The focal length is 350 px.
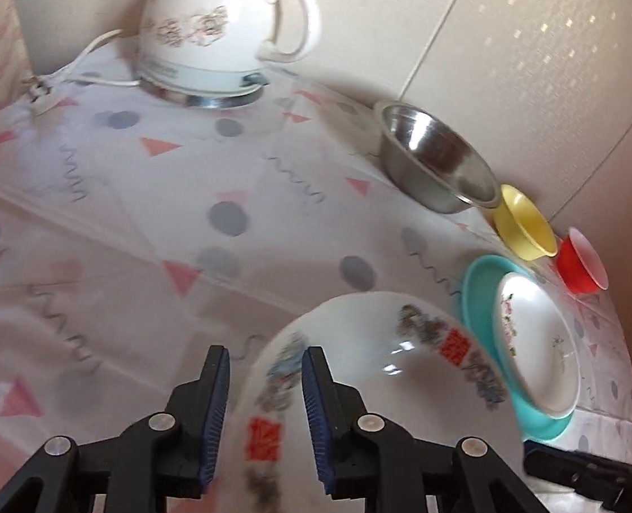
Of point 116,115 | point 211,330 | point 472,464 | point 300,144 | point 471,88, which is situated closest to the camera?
point 472,464

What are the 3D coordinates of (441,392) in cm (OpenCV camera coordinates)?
(8.8, 9.0, 21.3)

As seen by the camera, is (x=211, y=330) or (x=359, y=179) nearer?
(x=211, y=330)

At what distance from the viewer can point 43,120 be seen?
0.746 feet

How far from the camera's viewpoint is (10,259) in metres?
0.153

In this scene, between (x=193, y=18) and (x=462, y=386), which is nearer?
(x=462, y=386)

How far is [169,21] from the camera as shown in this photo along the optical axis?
24.6 centimetres

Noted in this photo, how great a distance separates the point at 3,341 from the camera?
12.7cm

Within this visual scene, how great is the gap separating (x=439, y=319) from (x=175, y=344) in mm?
168

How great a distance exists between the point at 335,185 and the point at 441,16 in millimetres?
297

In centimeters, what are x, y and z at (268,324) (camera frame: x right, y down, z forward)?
(-2.9, 4.2, 20.6)

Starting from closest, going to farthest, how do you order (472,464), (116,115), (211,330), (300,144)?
(472,464) < (211,330) < (116,115) < (300,144)

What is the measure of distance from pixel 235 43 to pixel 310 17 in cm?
7.5

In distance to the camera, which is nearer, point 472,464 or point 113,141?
point 472,464

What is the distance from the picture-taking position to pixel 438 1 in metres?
0.341

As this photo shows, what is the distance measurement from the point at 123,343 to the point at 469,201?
30.9cm

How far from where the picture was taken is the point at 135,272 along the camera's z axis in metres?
0.189

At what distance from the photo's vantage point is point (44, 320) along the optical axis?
146mm

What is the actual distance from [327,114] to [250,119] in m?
0.114

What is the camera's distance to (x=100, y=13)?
0.354 m

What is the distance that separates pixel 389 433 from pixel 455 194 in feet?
0.907

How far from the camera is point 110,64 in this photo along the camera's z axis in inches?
12.26

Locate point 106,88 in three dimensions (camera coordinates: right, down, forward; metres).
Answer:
(-0.212, -0.182, 0.285)
